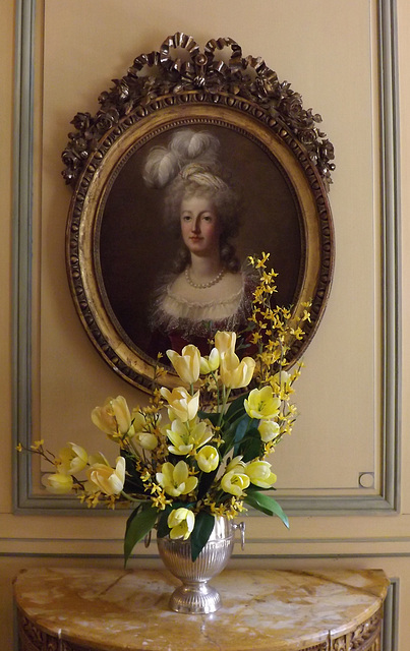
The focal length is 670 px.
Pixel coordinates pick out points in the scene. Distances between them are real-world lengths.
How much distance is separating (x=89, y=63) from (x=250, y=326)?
90 cm

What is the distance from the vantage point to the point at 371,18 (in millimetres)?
1962

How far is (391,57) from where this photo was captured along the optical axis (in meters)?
1.95

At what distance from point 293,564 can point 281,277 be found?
2.70ft

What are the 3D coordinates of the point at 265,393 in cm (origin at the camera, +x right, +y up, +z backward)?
(14, -15, -152)

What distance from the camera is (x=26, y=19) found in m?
1.94

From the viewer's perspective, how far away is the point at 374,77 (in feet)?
6.42

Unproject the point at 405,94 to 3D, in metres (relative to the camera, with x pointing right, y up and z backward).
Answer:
(0.59, 0.68, -1.97)

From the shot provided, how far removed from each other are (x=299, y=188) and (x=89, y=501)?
103cm

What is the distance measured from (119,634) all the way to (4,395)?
77 centimetres

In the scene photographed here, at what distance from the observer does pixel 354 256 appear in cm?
194

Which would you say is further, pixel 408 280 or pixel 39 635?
pixel 408 280

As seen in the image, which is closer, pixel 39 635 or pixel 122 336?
pixel 39 635

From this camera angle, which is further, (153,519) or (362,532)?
(362,532)

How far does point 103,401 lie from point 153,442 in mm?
440

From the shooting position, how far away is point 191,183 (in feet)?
6.26

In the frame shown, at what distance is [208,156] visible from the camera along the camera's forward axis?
1.91 metres

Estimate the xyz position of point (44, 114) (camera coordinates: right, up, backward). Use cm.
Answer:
(-47, 61, -194)

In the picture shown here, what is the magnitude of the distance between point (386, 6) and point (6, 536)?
1894 millimetres

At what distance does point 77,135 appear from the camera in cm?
188

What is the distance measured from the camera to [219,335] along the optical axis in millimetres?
1556
